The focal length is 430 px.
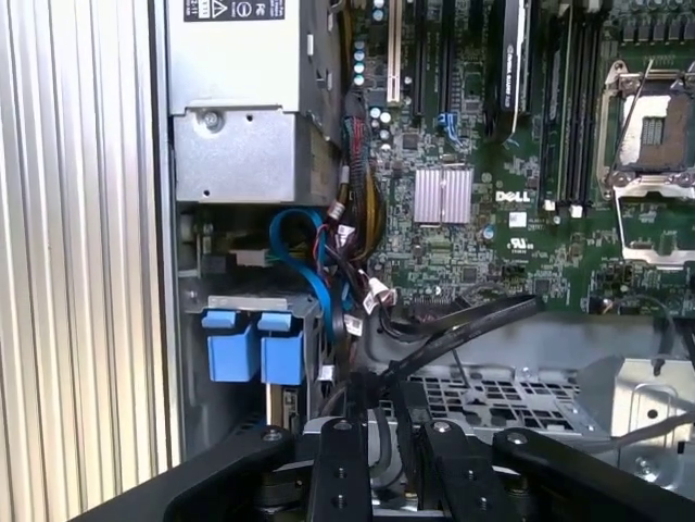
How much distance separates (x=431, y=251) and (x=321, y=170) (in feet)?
0.396

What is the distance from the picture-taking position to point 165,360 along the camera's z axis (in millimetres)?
227

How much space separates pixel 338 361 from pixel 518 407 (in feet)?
0.480

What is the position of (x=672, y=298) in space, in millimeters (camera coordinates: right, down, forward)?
(255, 26, 334)

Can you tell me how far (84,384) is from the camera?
423 millimetres

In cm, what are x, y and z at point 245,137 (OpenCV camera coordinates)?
(-5.0, -6.3, 21.0)

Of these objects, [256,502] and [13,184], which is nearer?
[256,502]

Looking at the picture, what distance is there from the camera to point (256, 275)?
0.287m

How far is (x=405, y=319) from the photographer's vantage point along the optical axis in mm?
358

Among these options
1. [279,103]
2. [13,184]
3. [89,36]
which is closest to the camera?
[279,103]

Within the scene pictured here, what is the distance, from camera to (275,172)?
210 millimetres

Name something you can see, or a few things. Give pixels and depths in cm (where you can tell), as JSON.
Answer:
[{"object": "curled blue cable", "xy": [278, 236]}, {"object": "black wire", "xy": [467, 330]}, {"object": "perforated grey panel", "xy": [489, 395], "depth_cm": 33.4}]

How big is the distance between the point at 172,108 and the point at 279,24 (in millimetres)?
66

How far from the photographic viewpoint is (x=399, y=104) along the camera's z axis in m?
0.332

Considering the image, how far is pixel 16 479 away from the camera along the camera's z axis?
17.60 inches

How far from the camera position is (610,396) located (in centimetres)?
27.2

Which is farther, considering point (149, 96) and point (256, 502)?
point (149, 96)

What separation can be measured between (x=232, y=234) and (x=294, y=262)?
0.143 feet
